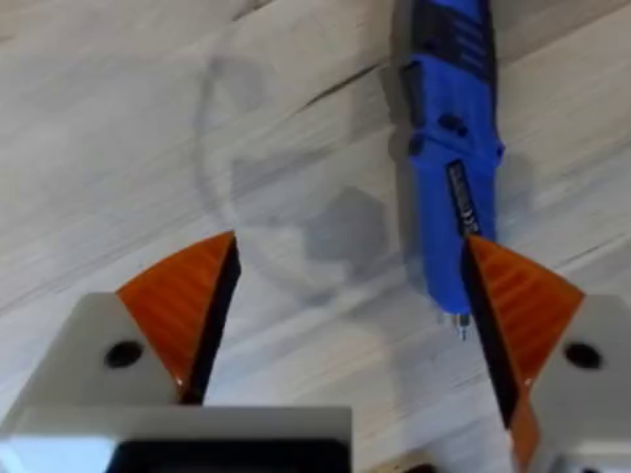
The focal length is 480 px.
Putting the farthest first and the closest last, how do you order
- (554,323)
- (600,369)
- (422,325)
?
(422,325)
(554,323)
(600,369)

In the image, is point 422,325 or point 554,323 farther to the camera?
point 422,325

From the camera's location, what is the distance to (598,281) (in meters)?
0.325

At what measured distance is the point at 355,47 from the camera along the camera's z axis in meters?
0.283

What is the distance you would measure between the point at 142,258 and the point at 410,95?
7.73 inches

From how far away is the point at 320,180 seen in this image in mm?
304

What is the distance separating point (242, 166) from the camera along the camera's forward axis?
0.302 meters

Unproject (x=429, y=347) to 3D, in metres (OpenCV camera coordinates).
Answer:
(0.081, 0.079, 0.337)

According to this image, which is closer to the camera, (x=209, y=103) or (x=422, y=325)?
(x=209, y=103)

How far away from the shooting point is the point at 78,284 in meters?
0.322

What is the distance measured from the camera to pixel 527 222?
313 mm

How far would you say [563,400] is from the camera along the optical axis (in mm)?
106

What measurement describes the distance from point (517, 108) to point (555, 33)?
1.89 inches

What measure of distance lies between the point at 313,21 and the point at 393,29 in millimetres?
47

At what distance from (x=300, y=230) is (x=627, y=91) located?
224 mm

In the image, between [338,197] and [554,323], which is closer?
[554,323]

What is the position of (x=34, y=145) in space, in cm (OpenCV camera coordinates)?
(-16.8, -5.5, 29.8)

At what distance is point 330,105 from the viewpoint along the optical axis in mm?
292

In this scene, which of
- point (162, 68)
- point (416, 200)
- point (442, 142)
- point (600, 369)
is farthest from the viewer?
point (416, 200)

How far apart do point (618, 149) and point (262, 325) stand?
0.857 feet

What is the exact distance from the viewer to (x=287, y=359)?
338mm

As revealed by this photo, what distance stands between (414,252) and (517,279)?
0.544 ft

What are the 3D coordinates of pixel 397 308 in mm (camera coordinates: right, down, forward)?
(57, 49, 329)
